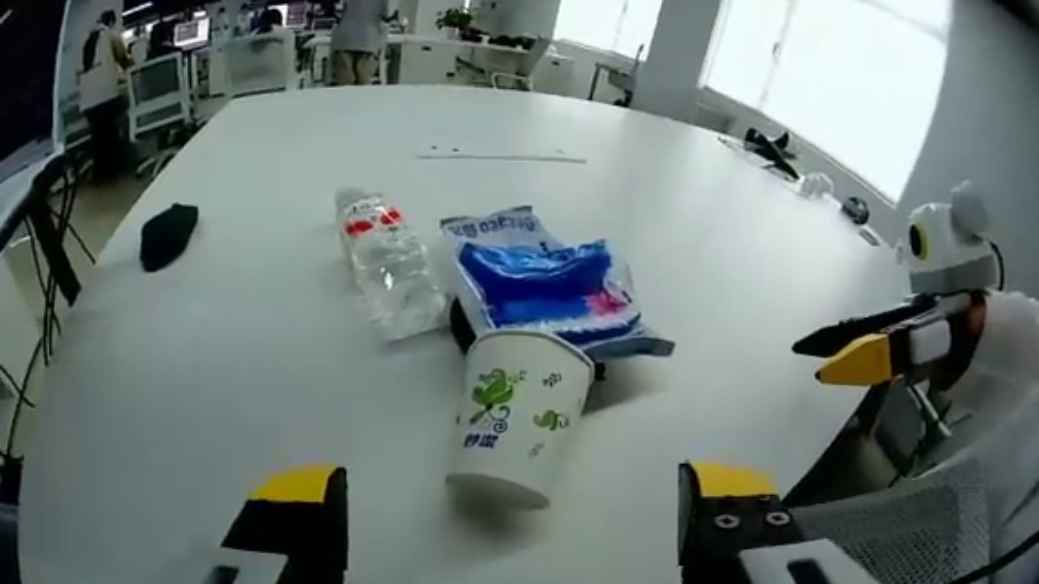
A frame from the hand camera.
Prompt: Where in the image do you see a blue packet, and how far from the camera (in centimeters)? If it isn't there, say "none".
Response: (544, 281), 27 cm

Prompt: To pick up the paper cup, how wide is it across (centimeters)? If it isn't there, say "none".
Response: 6

